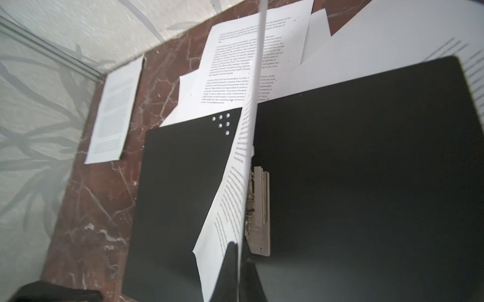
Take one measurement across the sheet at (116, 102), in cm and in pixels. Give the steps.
Physical size ≈ 29.7 cm
Edges: (102, 161), (126, 64)
Size in the image = √((126 - 102)² + (161 - 64)²) = 100 px
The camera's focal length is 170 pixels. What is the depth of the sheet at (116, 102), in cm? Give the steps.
Distance = focal length · physical size / size in the image = 170 · 29.7 / 100 = 50.5 cm
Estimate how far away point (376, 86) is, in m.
0.197
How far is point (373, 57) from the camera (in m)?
0.206
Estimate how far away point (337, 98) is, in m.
0.215
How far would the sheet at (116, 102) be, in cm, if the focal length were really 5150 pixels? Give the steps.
Distance = focal length · physical size / size in the image = 5150 · 29.7 / 100 = 1529.5 cm
